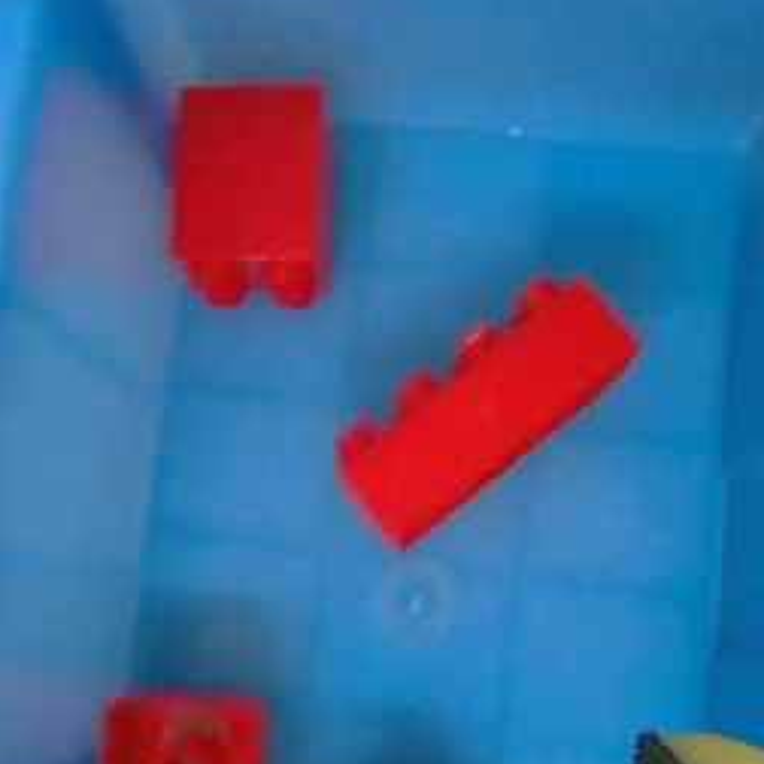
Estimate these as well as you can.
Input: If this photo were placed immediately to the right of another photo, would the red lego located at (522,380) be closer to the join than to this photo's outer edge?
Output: no
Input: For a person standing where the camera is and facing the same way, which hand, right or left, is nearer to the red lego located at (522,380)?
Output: right
